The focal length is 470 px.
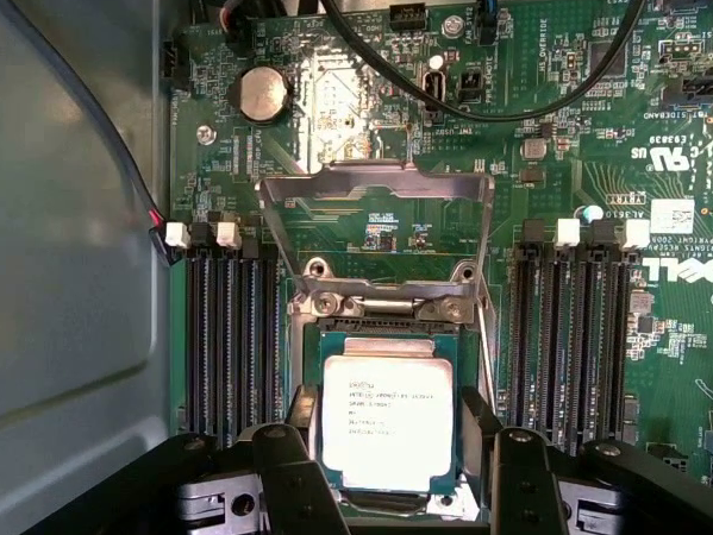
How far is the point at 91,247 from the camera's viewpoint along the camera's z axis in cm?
15.2

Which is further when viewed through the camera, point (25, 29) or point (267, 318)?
point (267, 318)

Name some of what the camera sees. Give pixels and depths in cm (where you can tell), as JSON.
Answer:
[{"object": "cpu", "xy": [387, 423], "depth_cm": 13.8}, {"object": "metal-framed socket", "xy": [325, 304], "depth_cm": 17.5}, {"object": "black cable", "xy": [433, 101]}]

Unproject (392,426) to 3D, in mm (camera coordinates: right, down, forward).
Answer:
(11, 47, 138)

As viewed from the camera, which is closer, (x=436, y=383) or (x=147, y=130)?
(x=436, y=383)

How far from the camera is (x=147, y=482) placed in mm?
85

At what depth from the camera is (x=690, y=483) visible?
0.09 m

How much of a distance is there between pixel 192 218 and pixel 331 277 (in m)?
0.07

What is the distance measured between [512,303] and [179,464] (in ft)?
0.40

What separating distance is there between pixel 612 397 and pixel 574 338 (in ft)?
0.08

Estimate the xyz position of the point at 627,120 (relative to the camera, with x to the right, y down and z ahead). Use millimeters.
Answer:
(93, -50, 162)

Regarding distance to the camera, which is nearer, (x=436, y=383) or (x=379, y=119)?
(x=436, y=383)

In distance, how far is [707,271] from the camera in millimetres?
159

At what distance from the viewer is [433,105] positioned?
154mm

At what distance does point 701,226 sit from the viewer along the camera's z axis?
15.9 centimetres

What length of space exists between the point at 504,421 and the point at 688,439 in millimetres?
62

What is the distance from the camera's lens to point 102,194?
0.16m

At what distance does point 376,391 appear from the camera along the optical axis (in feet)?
0.46
